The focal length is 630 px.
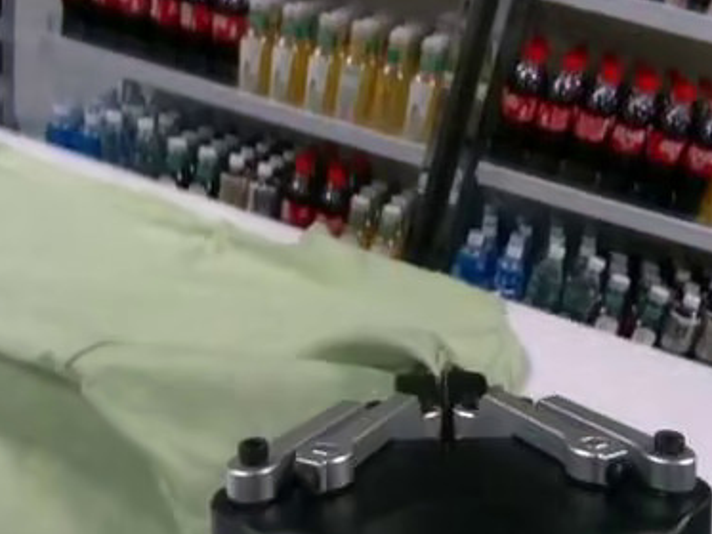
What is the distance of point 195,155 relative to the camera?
1.49m

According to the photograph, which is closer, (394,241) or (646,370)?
(646,370)

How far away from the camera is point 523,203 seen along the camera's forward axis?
144.4 centimetres

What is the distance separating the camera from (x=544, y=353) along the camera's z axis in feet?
1.54

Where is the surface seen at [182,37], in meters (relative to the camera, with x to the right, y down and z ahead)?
(-0.361, -0.483, 1.356)

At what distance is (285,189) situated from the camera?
1.38 metres

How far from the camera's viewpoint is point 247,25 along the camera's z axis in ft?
4.30

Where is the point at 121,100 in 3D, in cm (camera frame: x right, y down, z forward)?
(-57.3, -41.3, 161.4)

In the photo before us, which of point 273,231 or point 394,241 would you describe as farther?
point 394,241

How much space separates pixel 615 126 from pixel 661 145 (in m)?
0.09

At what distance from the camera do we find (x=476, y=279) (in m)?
1.29

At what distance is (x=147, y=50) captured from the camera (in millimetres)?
1403

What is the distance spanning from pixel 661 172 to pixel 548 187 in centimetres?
21.8

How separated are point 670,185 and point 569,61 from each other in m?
0.31

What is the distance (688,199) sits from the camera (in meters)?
1.15

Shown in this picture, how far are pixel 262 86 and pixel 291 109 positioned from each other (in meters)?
0.10
